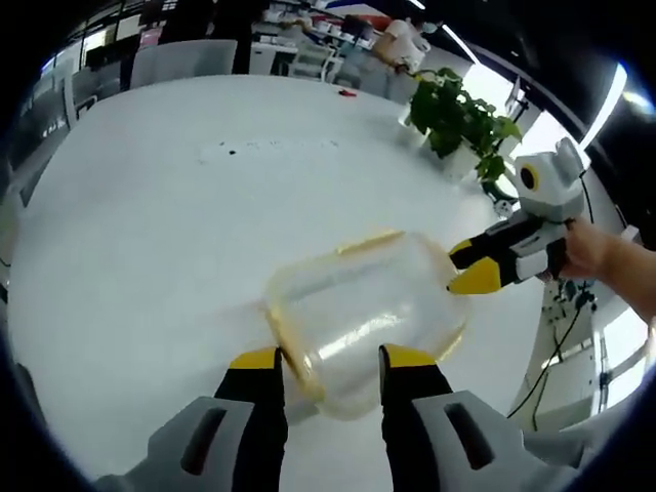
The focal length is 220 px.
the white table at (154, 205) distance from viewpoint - 19.5cm
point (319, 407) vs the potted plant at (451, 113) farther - the potted plant at (451, 113)
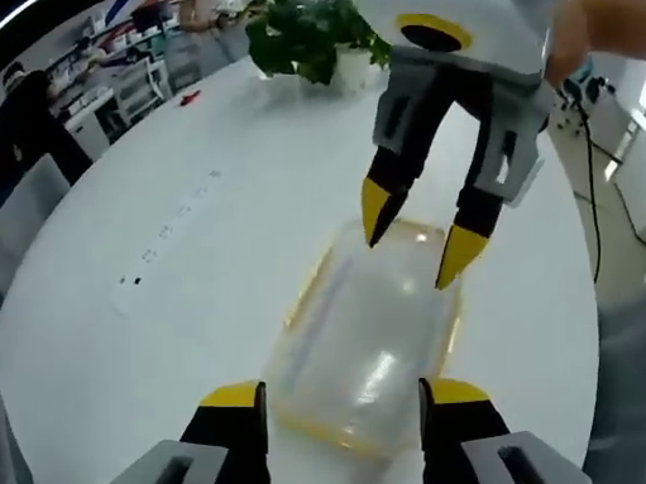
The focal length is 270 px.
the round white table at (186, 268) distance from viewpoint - 30.0cm
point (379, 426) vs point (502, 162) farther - point (379, 426)
